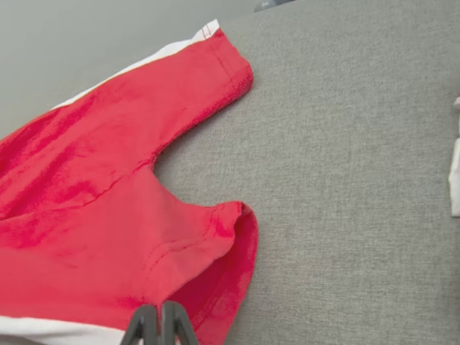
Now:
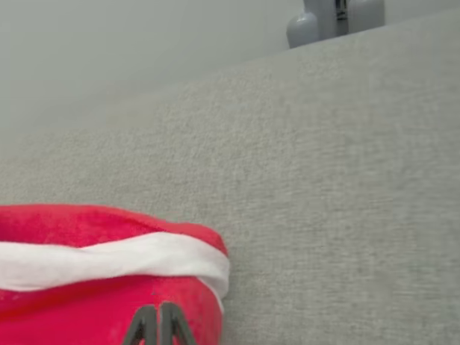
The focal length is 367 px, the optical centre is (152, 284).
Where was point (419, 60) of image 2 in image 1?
[282, 16]
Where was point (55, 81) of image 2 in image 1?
[74, 53]
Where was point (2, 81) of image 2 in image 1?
[31, 53]
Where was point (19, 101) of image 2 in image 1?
[43, 72]
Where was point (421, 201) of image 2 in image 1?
[257, 81]
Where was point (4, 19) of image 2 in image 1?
[35, 3]
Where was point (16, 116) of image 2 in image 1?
[40, 85]
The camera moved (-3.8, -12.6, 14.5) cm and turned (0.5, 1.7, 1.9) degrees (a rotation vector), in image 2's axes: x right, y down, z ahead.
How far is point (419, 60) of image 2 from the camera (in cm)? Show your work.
Same point in image 1: (282, 16)
Lens distortion: too large to triangulate
Depth ≈ 18.2 cm
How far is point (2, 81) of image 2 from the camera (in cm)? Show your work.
Same point in image 1: (31, 53)
Lens distortion: small
Without the rotation = (31, 53) rotated by (-0.5, -1.7, -1.9) degrees = (12, 59)
Parallax in y = 59 - 81 = -22 px
Pixels from centre = 59 - 284 = -225 px
Depth = (focal length · move down - pixels from centre · move ahead) / parallax = (367 · (-12.6) - (-225) · 14.5) / (-22) = (-4624.2 - (-3262.5)) / (-22) = -1361.7 / (-22) = 61.9 cm
